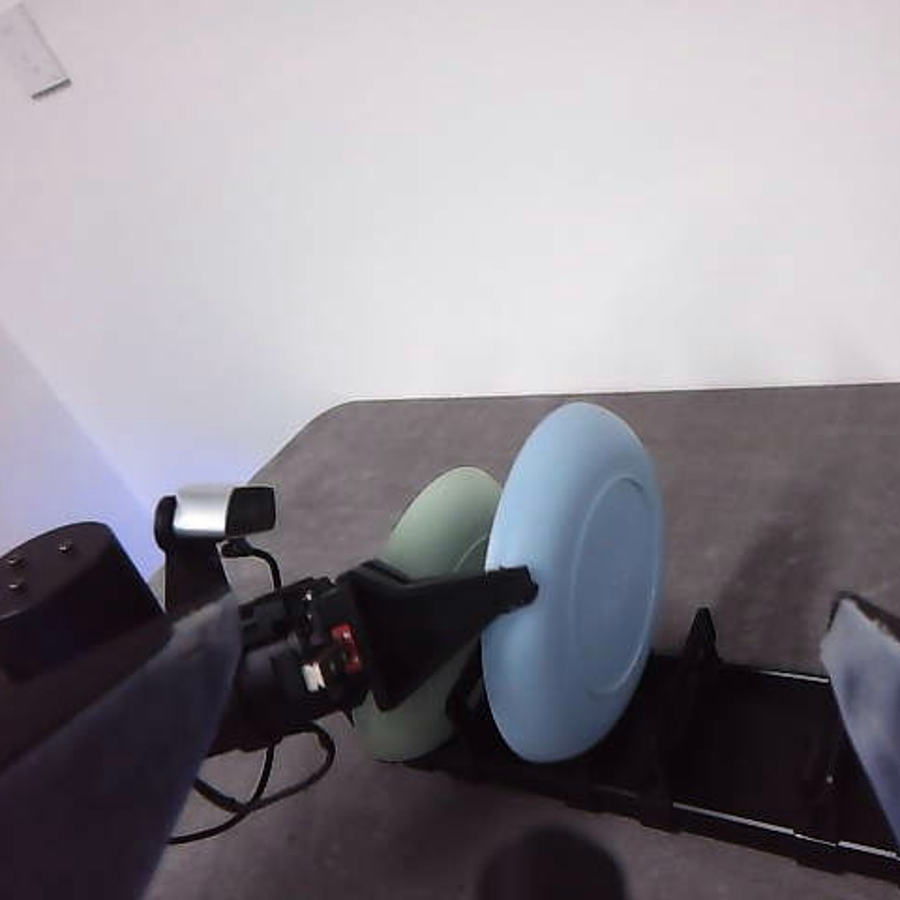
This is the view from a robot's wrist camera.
<question>Which is closer to the manipulator's fingertips, the rack at column 749, row 760 or the blue plate at column 578, row 580?</question>
<answer>the blue plate</answer>
